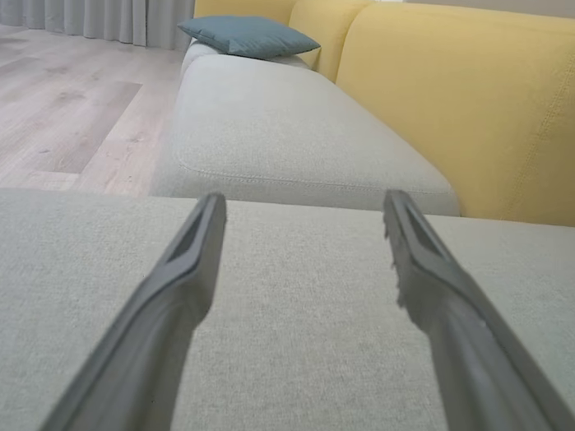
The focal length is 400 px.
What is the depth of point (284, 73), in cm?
139.8
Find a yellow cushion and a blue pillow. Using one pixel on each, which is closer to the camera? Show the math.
Yellow cushion: at (530, 99), depth ≈ 69.1 cm
Blue pillow: at (241, 35), depth ≈ 166.4 cm
Depths: 69.1 < 166.4
Answer: yellow cushion
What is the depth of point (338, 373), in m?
0.270
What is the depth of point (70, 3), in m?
3.264
